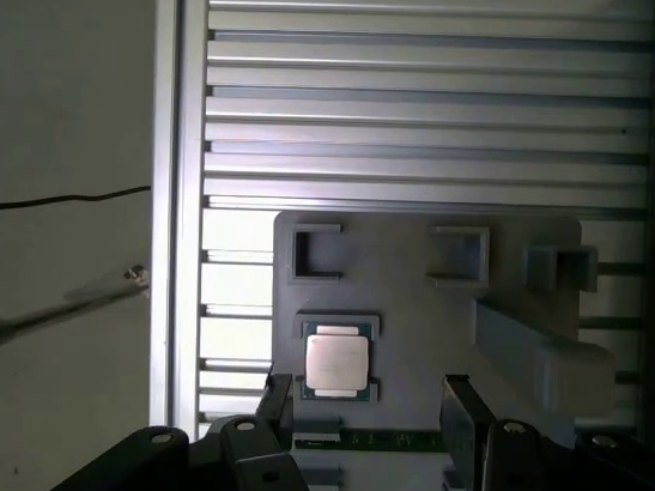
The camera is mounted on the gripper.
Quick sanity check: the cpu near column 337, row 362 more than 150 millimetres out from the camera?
yes

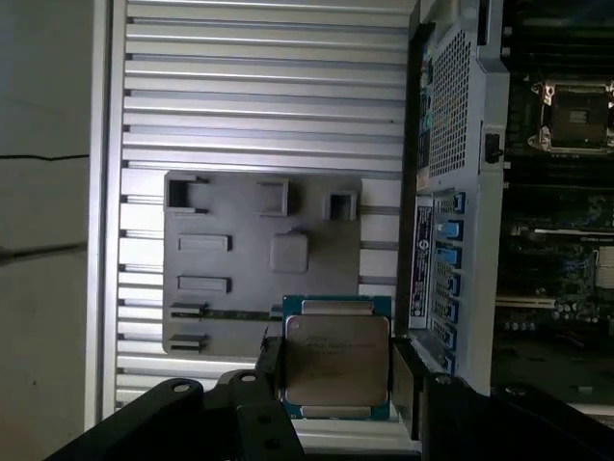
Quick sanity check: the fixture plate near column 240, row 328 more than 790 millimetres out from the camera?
no

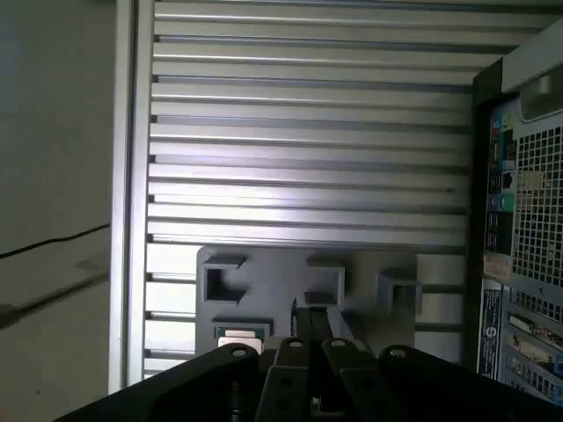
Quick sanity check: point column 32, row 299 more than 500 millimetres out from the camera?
yes

